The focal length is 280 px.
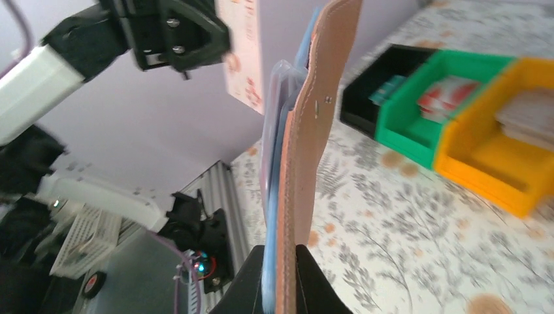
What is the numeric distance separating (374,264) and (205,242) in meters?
0.331

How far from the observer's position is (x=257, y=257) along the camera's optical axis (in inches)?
3.15

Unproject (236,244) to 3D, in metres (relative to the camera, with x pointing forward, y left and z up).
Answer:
(0.583, 0.086, -0.177)

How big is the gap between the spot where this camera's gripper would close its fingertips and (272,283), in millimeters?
29

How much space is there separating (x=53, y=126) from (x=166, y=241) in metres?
0.399

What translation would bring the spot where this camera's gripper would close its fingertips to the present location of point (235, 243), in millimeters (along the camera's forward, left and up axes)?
(492, 91, -141)

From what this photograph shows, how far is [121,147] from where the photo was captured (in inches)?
29.81

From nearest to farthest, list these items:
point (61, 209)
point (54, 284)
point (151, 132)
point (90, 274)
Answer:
point (151, 132), point (90, 274), point (61, 209), point (54, 284)

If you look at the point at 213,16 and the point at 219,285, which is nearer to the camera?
the point at 213,16

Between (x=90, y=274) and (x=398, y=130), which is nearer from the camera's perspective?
(x=398, y=130)

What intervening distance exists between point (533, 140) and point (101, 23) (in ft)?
1.735

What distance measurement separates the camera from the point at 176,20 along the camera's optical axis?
0.225m

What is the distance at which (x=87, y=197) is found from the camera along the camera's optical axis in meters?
0.451

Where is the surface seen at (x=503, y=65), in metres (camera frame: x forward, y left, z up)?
(0.385, -0.313, 0.131)

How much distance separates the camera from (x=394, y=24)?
770 mm

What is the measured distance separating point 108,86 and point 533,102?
2.643 feet

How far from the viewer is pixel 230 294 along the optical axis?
0.061 m

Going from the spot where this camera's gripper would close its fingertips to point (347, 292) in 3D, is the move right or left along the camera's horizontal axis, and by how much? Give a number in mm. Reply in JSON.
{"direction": "right", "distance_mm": 96}

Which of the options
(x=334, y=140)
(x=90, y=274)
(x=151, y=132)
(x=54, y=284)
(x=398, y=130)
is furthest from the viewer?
(x=54, y=284)

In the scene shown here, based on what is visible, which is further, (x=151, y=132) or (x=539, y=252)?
(x=151, y=132)

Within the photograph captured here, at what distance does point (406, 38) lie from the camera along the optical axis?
0.690 metres

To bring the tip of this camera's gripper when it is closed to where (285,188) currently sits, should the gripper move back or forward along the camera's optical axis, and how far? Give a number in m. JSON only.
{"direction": "back", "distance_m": 0.019}

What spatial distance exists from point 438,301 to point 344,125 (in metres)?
0.385

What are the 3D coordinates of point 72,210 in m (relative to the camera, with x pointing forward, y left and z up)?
(1.233, 0.912, -0.228)

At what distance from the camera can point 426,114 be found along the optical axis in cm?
48.6

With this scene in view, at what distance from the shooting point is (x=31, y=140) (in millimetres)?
413

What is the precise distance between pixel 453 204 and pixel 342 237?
6.53 inches
